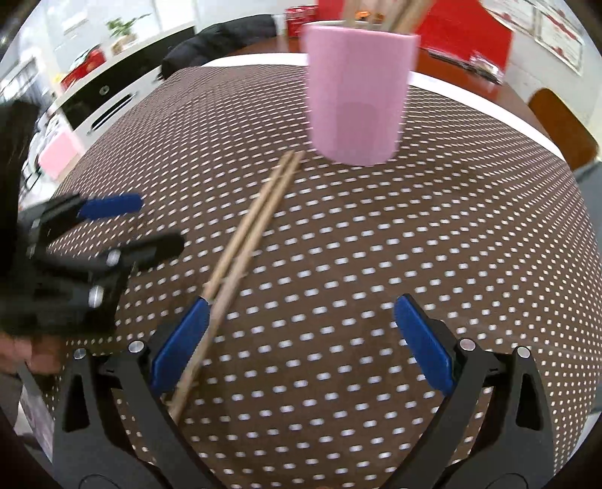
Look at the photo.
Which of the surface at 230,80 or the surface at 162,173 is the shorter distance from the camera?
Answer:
surface at 162,173
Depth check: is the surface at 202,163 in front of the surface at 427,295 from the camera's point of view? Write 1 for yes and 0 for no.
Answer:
0
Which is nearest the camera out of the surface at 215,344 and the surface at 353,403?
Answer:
surface at 353,403
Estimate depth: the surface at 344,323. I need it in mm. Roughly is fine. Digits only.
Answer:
119
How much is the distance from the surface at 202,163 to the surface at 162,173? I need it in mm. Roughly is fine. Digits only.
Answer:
48
